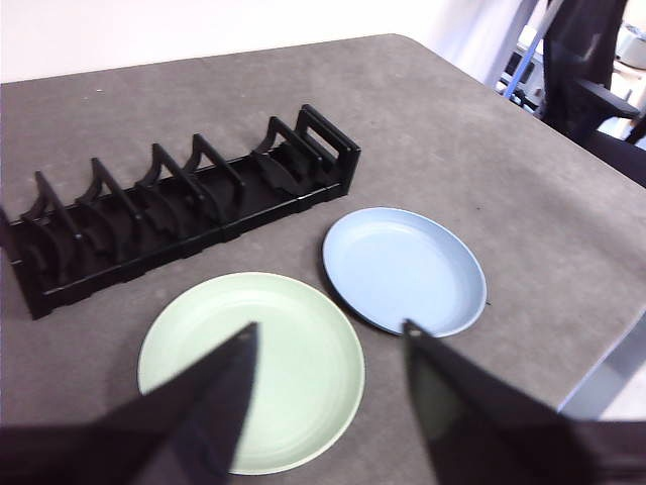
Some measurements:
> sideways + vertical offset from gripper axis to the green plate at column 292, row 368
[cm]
The gripper should go 3.7cm to the left and 19.6cm down.
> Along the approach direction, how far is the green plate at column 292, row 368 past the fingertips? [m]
Around 0.257m to go.
